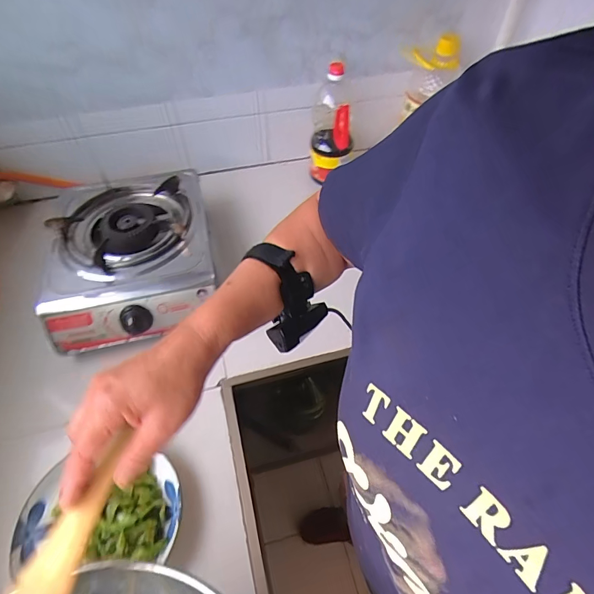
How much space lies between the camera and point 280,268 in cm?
36.9

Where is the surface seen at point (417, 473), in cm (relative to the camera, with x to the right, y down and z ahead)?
(6.4, 9.3, 20.6)

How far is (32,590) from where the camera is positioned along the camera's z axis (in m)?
0.275

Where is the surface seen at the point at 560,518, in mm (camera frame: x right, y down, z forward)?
(108, 91, 160)

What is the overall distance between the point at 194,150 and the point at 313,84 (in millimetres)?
316

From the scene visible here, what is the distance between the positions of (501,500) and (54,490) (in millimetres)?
562

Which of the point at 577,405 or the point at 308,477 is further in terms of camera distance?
the point at 308,477

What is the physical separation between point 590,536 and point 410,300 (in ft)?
0.401

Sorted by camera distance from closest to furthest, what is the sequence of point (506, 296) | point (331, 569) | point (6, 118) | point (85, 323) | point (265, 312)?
point (506, 296), point (265, 312), point (85, 323), point (6, 118), point (331, 569)

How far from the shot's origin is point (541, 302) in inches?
6.43

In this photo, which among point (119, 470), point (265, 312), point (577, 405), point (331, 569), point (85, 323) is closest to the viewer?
point (577, 405)

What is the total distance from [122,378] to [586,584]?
0.958ft

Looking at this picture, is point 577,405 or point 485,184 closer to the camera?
point 577,405

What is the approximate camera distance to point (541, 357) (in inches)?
6.37

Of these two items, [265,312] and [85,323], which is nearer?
[265,312]

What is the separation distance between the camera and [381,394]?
226 mm

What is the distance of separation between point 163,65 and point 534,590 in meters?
0.929

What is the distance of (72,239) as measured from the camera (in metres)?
0.732

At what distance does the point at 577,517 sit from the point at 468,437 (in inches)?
1.88

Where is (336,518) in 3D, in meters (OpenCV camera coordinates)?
(0.115, 0.637, 1.116)

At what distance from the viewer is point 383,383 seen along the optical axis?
0.738 feet

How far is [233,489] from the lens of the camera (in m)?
0.540

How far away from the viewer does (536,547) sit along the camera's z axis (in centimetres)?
17.0
